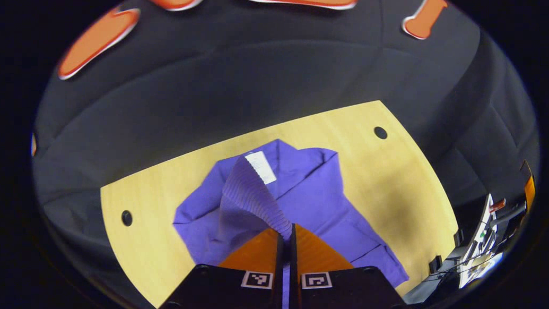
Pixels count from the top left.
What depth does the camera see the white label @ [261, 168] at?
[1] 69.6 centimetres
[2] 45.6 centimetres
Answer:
[2] 45.6 centimetres
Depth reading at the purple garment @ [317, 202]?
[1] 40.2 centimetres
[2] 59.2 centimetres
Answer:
[1] 40.2 centimetres
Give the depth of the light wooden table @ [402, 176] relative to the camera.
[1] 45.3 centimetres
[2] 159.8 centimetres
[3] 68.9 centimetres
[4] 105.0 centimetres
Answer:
[1] 45.3 centimetres
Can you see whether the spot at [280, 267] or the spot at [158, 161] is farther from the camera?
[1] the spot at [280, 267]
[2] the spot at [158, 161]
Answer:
[2] the spot at [158, 161]
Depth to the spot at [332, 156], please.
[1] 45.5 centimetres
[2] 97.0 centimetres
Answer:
[1] 45.5 centimetres
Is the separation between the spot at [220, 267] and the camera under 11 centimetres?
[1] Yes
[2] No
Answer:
[1] Yes
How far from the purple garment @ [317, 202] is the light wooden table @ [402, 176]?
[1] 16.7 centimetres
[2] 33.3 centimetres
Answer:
[2] 33.3 centimetres
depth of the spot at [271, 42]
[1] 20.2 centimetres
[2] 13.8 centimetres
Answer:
[1] 20.2 centimetres
